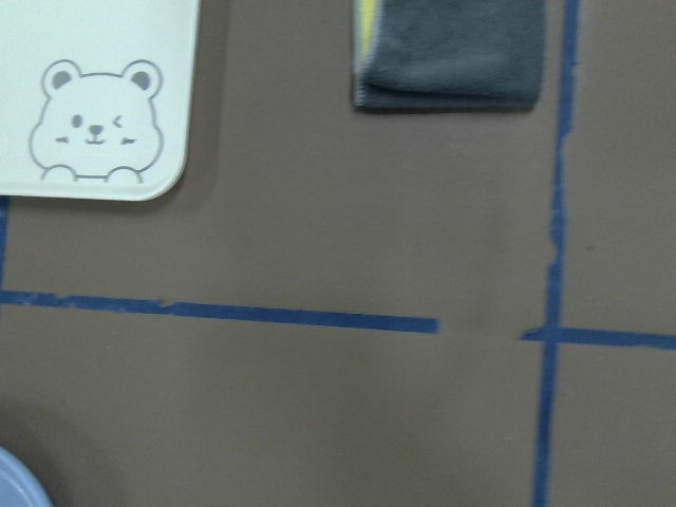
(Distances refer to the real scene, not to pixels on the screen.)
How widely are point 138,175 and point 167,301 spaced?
0.092 m

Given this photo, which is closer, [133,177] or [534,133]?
[534,133]

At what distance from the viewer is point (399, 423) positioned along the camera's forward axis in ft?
1.065

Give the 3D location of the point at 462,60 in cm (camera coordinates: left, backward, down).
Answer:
(-8.0, -32.0, -12.5)

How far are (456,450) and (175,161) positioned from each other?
0.274m

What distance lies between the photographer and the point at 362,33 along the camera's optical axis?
32.8cm

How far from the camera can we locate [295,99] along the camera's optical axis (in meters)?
0.343

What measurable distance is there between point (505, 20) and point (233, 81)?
0.619ft

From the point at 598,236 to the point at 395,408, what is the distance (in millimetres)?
174

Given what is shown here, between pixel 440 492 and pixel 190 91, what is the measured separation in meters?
0.325

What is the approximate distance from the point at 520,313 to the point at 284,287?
0.158 m

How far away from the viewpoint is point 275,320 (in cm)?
33.7

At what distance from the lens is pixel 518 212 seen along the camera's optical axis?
0.323 m

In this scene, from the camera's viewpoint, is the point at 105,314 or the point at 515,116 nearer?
the point at 515,116

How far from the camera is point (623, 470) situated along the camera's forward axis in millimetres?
308

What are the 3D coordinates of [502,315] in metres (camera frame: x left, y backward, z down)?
(-0.107, -0.321, 0.042)

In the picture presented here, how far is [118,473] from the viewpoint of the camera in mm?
342

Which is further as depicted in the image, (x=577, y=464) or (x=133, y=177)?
(x=133, y=177)

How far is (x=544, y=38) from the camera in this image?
0.322 m

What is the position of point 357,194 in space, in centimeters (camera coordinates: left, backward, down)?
(-1.3, -33.5, -3.9)

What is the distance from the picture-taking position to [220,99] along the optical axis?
0.349 m
